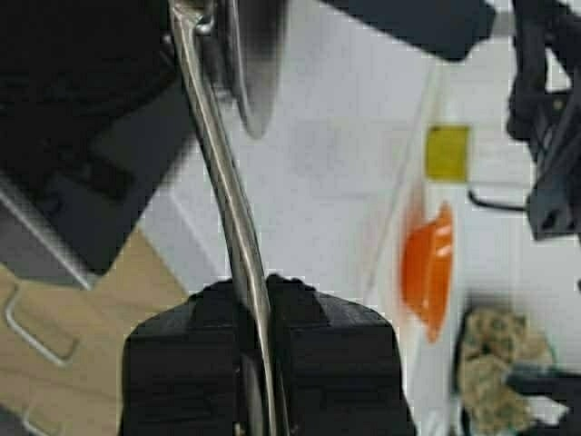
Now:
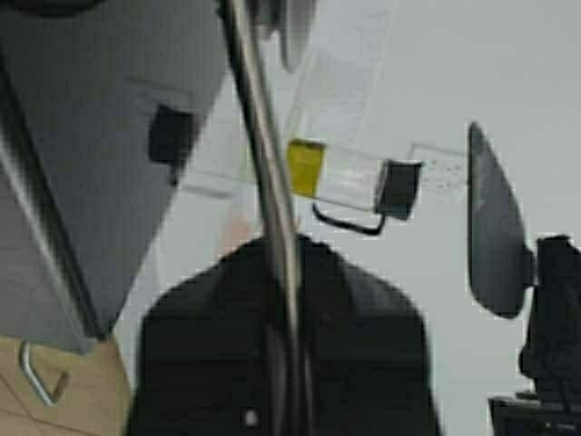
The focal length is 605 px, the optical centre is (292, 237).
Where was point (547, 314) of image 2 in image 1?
out of view
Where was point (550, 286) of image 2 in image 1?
out of view
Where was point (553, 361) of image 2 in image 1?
out of view
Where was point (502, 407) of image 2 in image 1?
out of view
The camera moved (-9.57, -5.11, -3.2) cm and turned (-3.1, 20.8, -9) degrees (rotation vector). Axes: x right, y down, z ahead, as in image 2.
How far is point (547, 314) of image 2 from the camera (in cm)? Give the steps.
Same point in image 1: out of view, so can't triangulate
Depth ≈ 34.8 cm
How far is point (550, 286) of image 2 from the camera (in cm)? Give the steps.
Same point in image 1: out of view, so can't triangulate
Depth ≈ 35.7 cm
